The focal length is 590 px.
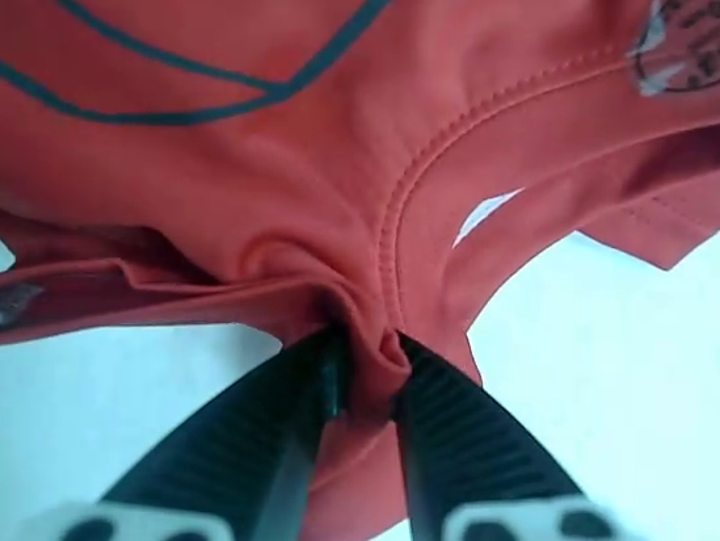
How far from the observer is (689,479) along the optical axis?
0.621 ft

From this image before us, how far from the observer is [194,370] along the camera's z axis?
7.14 inches

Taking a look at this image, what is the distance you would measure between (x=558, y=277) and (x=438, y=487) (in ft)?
0.318

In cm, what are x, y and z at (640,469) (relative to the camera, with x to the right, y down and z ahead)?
(9.0, 6.4, 18.8)

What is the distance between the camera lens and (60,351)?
18.1cm

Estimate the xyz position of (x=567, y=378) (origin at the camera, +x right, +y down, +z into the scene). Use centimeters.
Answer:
(6.3, 3.3, 17.8)

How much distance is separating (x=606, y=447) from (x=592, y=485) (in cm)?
1.5

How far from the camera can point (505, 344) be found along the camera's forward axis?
0.575 feet

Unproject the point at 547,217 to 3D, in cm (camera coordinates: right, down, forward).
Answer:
(5.0, -1.4, 15.4)

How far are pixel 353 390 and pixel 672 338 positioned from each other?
0.103m

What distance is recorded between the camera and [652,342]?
0.174m

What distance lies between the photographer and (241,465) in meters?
0.091

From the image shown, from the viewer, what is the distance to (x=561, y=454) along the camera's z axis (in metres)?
0.187

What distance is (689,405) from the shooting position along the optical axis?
0.591 ft

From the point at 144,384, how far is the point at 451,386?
0.109 m

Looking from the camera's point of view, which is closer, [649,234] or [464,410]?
[464,410]

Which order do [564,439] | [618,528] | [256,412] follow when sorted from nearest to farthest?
[618,528]
[256,412]
[564,439]

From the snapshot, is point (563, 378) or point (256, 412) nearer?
point (256, 412)

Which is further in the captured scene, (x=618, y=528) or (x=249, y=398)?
(x=249, y=398)

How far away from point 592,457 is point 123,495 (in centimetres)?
15.1

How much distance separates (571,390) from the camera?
0.180m

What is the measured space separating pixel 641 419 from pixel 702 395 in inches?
0.77

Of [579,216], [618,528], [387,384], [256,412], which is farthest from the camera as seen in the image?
[579,216]
